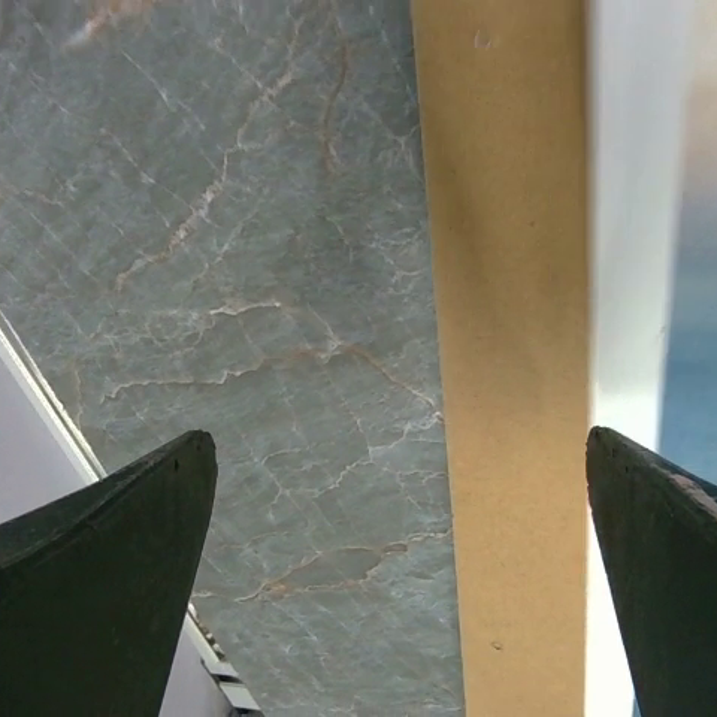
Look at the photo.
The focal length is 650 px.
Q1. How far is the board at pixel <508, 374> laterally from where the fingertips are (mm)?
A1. 29 mm right.

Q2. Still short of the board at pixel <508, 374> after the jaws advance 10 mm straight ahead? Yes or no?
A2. Yes.

